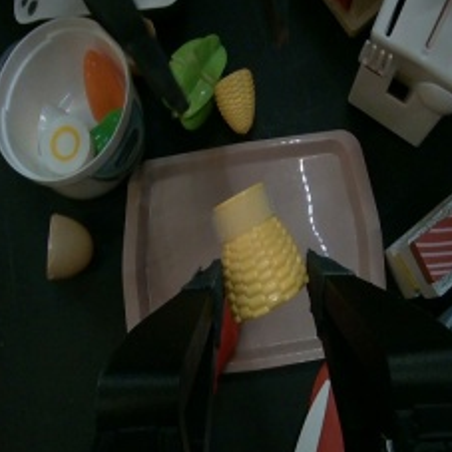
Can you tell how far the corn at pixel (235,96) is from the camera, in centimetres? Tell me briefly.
28.7 centimetres.

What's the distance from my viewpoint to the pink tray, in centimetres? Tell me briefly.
Roughly 30.2 centimetres.

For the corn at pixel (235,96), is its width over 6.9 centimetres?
No

